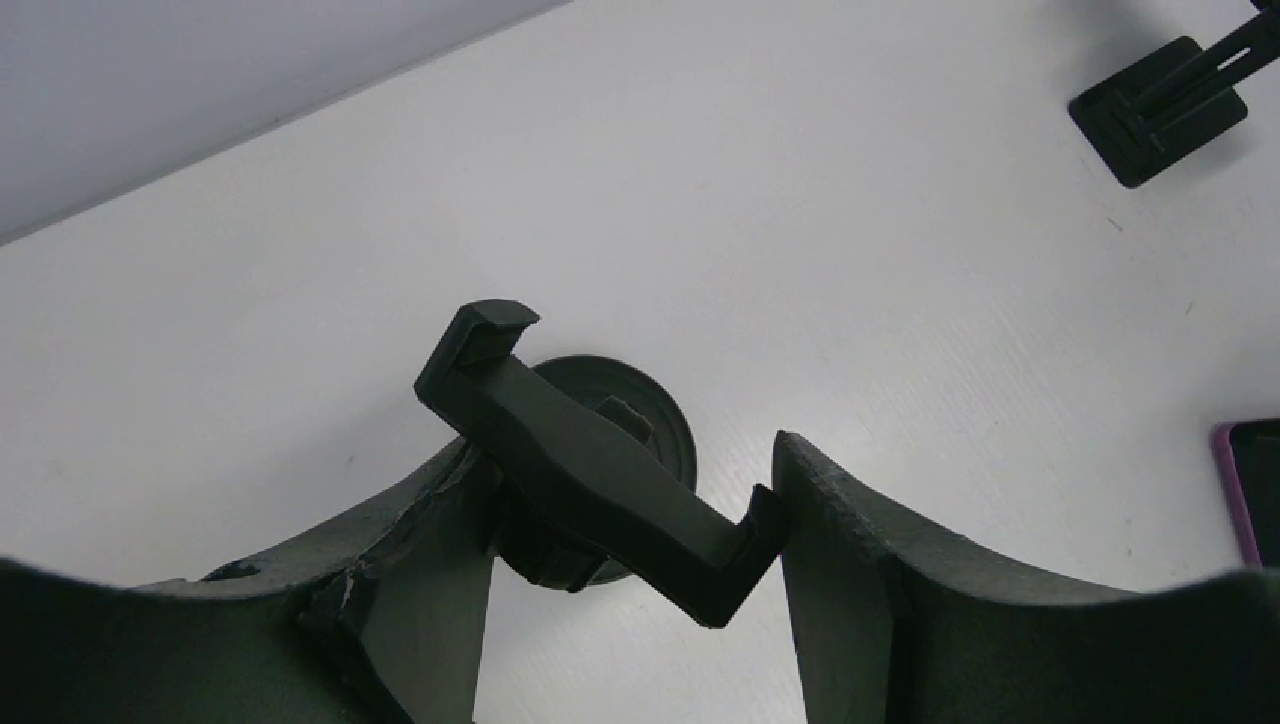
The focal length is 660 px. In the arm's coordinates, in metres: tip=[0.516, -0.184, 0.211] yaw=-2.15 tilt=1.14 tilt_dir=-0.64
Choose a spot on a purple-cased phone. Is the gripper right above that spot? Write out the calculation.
Purple-cased phone: at (1224, 456)
Going straight down, the gripper lands at: (642, 450)
Offset right in the image ≈ 0.367 m
Offset up in the image ≈ 0.030 m
Image right, in the arm's axes = (cos(yaw), sin(yaw)) = (cos(-2.15), sin(-2.15)) = (-0.547, -0.837)
Image up, in the arm's axes = (-sin(yaw), cos(yaw)) = (0.837, -0.547)
Move = offset right × image right + offset up × image up = 0.367 × (-0.547, -0.837) + 0.030 × (0.837, -0.547) = (-0.176, -0.324) m
Target = tip + move = (0.516, -0.184) + (-0.176, -0.324) = (0.340, -0.508) m
Length of the move = √((-0.176)² + (-0.324)²) = 0.369 m
Lined up (within 0.02 m)? 0.369 ≥ 0.02, so no
